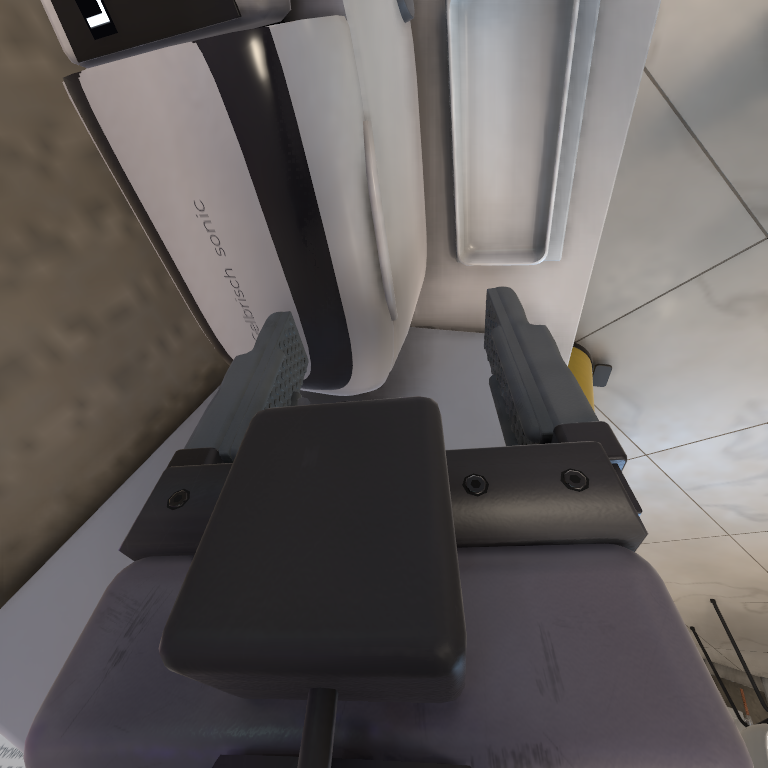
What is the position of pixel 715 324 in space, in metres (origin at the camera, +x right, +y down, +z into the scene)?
(0.936, -0.168, 1.011)

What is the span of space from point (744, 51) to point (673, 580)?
224.2cm

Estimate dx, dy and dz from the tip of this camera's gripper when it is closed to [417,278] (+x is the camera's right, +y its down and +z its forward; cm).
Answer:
(2.8, -7.3, 17.4)

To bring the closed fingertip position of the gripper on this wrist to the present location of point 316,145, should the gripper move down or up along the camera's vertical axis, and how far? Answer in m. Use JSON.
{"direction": "up", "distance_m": 0.096}

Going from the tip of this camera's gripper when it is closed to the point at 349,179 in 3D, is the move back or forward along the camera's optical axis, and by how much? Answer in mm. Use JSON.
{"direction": "forward", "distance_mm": 39}

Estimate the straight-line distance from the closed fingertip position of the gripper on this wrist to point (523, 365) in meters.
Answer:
0.067

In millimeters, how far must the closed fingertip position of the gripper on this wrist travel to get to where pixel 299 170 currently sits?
102

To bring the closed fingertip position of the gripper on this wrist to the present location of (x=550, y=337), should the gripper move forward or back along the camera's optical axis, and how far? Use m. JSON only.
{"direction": "back", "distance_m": 0.044}

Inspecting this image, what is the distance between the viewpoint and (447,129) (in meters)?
0.306

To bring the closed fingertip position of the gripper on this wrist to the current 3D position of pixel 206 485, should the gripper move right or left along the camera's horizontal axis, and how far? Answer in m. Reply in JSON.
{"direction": "left", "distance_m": 0.041}

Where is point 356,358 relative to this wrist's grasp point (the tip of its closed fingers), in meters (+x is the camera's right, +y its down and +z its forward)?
(-0.023, 0.005, 0.115)

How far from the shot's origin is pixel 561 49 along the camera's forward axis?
9.69 inches

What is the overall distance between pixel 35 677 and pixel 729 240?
4.438 feet

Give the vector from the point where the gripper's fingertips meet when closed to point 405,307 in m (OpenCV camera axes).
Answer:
(0.015, -0.039, 0.142)

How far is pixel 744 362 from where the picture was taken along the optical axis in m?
1.051

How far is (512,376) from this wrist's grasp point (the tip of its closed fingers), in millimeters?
67

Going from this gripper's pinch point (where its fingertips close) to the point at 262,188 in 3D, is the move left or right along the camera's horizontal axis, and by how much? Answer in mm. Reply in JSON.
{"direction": "left", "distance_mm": 67}

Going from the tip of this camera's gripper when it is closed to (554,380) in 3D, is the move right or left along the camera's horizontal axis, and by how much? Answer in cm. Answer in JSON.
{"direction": "right", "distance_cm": 4.4}

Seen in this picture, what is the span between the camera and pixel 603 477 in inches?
2.56

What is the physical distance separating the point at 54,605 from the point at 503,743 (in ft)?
1.104
